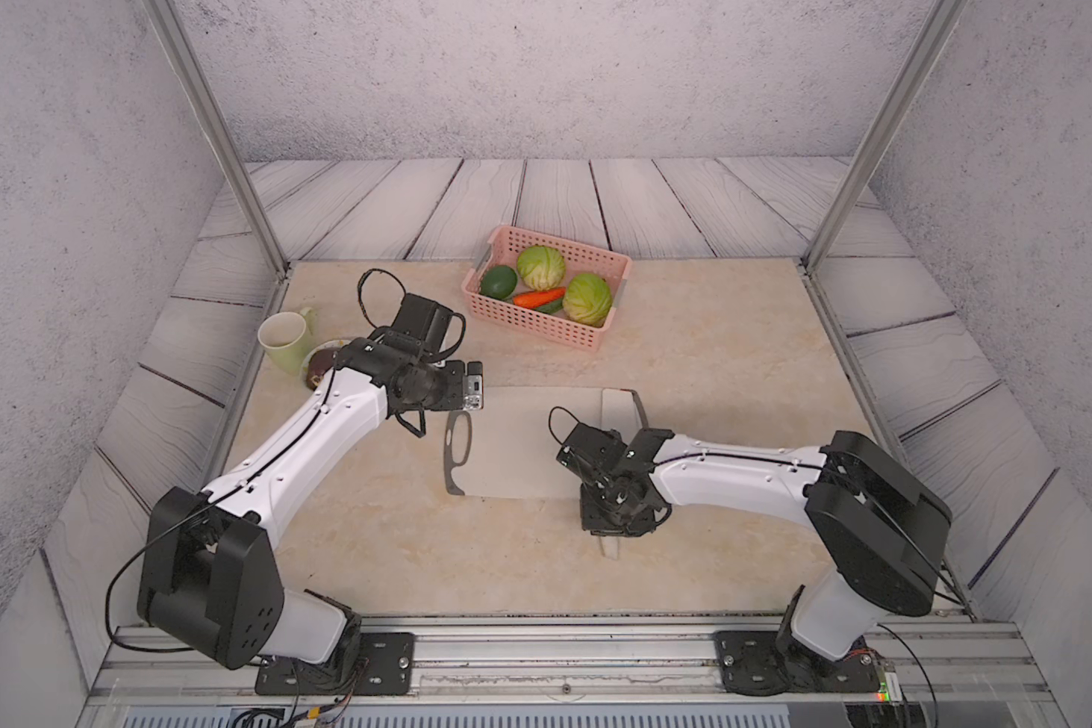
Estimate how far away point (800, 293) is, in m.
1.18
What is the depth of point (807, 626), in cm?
61.5
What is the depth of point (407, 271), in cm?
123.6
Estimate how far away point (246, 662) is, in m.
0.44
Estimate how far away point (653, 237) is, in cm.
122.4
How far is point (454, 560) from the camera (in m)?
0.84
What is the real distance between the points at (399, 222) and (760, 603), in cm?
93.5
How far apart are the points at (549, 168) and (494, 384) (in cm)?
42.8
